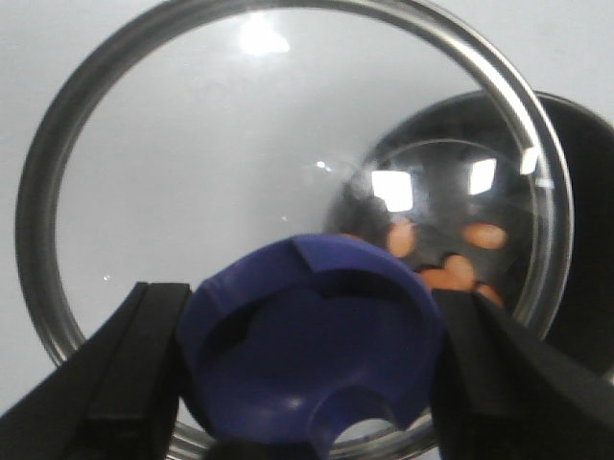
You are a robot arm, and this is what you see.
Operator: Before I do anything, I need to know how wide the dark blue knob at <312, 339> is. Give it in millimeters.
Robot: Roughly 51 mm
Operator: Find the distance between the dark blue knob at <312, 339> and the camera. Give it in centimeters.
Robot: Roughly 9.5 cm
